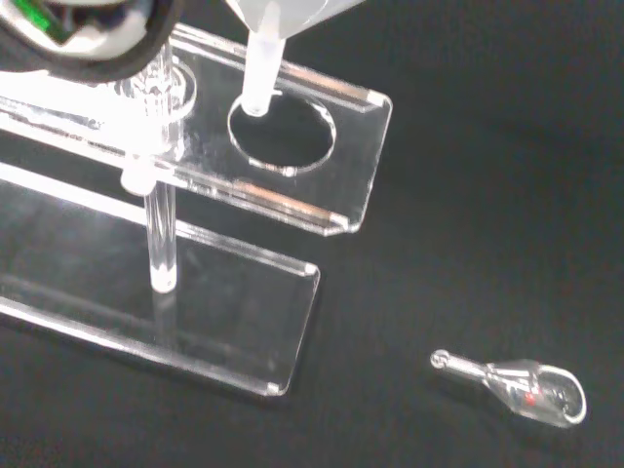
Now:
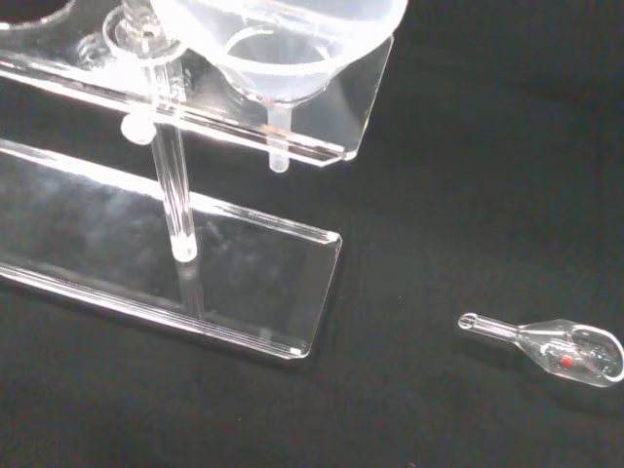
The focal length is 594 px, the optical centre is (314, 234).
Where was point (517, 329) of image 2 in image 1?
[486, 367]
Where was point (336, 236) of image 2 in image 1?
[314, 268]
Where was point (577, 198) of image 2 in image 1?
[543, 237]
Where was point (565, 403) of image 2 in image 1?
[527, 440]
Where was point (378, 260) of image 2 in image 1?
[355, 294]
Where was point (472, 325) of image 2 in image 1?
[444, 364]
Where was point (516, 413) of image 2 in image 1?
[482, 451]
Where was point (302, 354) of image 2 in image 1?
[280, 390]
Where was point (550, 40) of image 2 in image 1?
[522, 77]
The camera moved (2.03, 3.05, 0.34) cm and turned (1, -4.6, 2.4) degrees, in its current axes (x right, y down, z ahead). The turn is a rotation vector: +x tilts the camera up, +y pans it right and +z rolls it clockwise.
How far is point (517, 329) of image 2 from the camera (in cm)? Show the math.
Same point in image 1: (486, 367)
Lens distortion: small
With the camera's turn undone = (486, 367) rotated by (-1, 4.6, -2.4) degrees = (546, 373)
Parallax in y = 373 - 329 = 44 px
Pixels from centre = 373 - 234 = 139 px
Depth = (focal length · move down - pixels from centre · move ahead) / parallax = (594 · 3.05 - 139 · 0.34) / 44 = (1811.7 - 47.26) / 44 = 1764.44 / 44 = 40.1 cm
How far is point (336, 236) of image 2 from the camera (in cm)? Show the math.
Same point in image 1: (314, 268)
Lens distortion: small
With the camera's turn undone = (314, 268) rotated by (-1, 4.6, -2.4) degrees = (363, 278)
Parallax in y = 278 - 236 = 42 px
Pixels from centre = 278 - 234 = 44 px
Depth = (focal length · move down - pixels from centre · move ahead) / parallax = (594 · 3.05 - 44 · 0.34) / 42 = (1811.7 - 14.96) / 42 = 1796.74 / 42 = 42.8 cm
